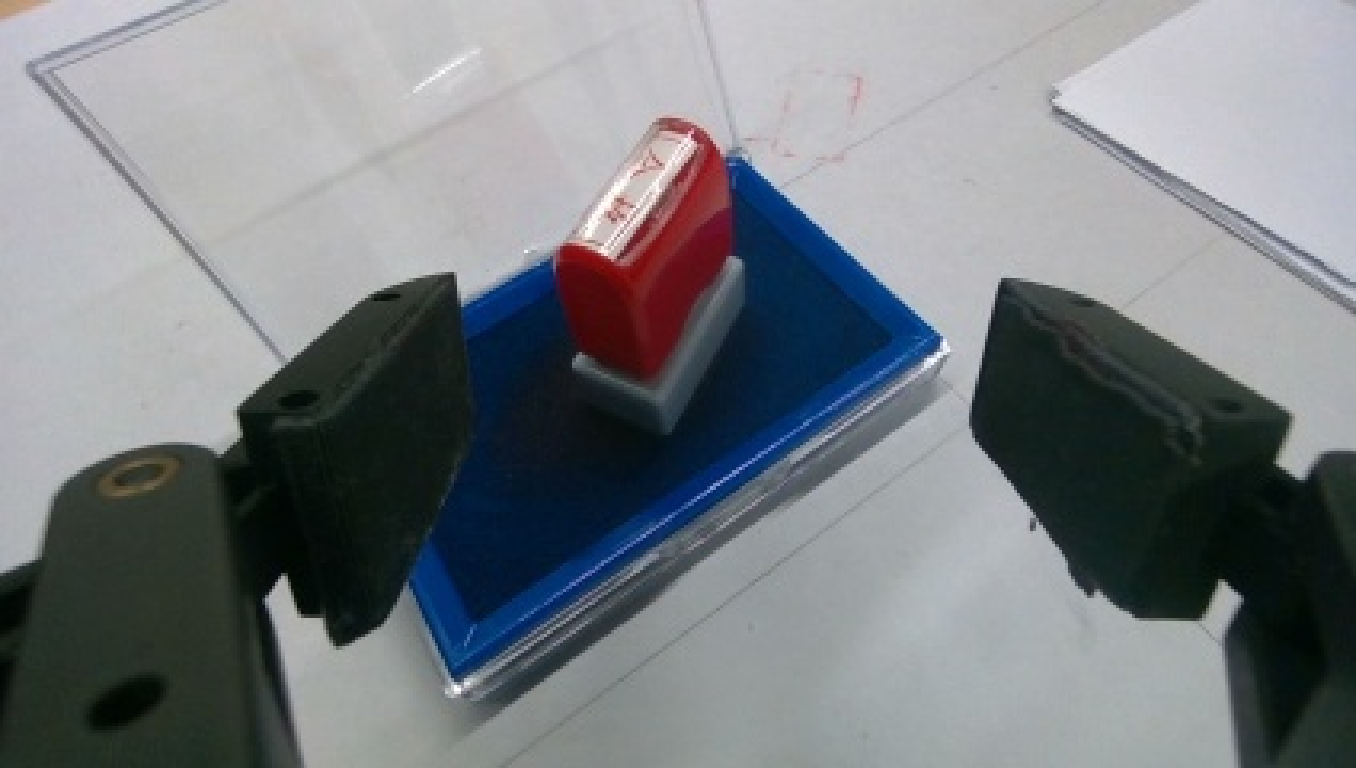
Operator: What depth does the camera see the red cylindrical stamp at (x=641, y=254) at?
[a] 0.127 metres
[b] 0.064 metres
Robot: [a] 0.127 metres
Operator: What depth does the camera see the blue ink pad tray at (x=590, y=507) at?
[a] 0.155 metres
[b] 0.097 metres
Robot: [a] 0.155 metres
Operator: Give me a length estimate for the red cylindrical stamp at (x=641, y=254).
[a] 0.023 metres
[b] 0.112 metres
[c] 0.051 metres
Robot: [c] 0.051 metres
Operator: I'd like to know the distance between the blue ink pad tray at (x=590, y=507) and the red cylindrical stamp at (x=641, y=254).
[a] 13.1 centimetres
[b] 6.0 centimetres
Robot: [b] 6.0 centimetres
